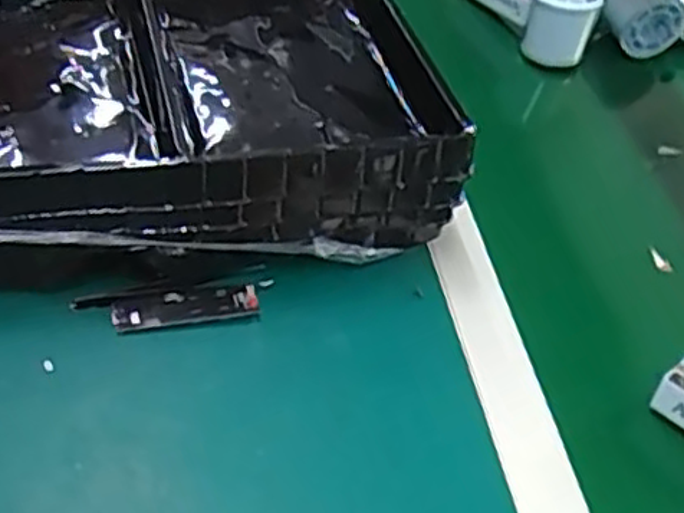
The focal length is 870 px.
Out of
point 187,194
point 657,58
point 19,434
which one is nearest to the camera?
point 19,434

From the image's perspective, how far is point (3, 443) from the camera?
0.454 m

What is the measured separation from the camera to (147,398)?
0.497 m

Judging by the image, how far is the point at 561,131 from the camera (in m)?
0.841

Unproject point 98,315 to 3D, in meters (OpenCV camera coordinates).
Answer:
(-0.154, 0.037, 0.536)

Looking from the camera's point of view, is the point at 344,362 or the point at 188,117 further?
the point at 188,117

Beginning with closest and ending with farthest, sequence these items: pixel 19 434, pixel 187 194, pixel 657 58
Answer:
pixel 19 434 < pixel 187 194 < pixel 657 58

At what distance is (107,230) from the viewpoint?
1.719 ft

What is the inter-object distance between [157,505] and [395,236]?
24.5cm

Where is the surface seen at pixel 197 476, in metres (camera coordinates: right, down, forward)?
(-0.080, 0.121, 0.469)

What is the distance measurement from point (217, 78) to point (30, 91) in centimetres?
13.2

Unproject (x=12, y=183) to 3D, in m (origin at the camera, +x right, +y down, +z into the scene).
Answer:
(-0.189, -0.042, 0.486)

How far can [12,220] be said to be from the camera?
497 millimetres

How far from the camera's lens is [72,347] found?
20.28 inches

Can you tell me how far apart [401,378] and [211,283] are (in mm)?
135

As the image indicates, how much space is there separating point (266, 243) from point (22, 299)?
161mm

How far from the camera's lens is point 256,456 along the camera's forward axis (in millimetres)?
482

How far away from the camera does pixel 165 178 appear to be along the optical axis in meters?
0.515

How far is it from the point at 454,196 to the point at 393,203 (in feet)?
0.135

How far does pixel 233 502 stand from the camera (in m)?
0.462

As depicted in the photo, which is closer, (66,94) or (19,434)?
(19,434)

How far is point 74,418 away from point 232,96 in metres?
0.259

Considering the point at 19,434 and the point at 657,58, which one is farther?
the point at 657,58
